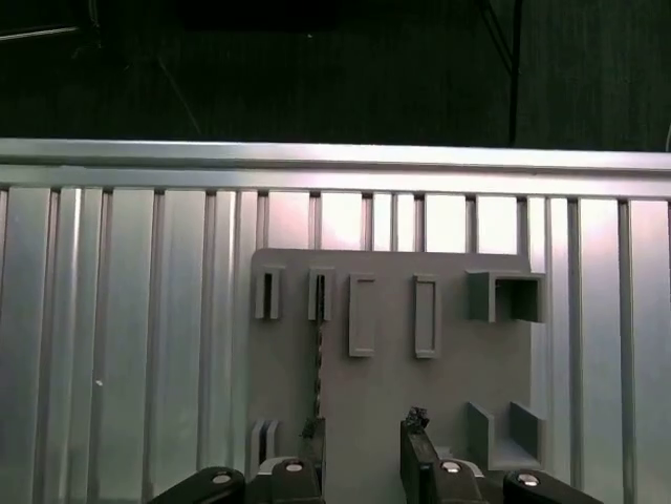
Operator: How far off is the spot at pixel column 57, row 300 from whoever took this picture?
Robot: The spot at pixel column 57, row 300 sits about 0.307 m away.
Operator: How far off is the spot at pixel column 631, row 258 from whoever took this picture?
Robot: The spot at pixel column 631, row 258 sits about 0.318 m away.
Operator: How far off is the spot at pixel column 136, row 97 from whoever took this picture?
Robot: The spot at pixel column 136, row 97 sits about 1.116 m away.
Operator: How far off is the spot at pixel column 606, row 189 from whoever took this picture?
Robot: The spot at pixel column 606, row 189 sits about 0.320 m away.
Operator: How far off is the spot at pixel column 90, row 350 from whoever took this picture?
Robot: The spot at pixel column 90, row 350 sits about 0.306 m away.
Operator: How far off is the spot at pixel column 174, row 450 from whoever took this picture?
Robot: The spot at pixel column 174, row 450 sits about 0.304 m away.
